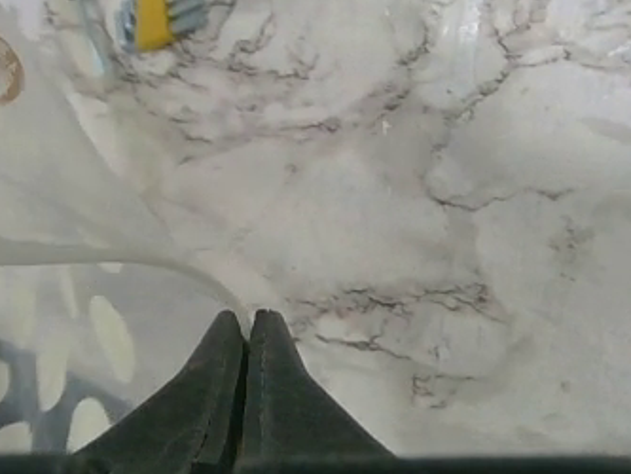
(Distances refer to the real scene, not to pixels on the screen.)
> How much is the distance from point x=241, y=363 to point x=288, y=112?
23 cm
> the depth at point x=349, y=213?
32 cm
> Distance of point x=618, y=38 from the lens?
25 cm
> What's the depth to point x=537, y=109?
27 cm
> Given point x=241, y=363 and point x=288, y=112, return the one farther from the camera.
point x=288, y=112
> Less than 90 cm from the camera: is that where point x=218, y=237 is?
yes
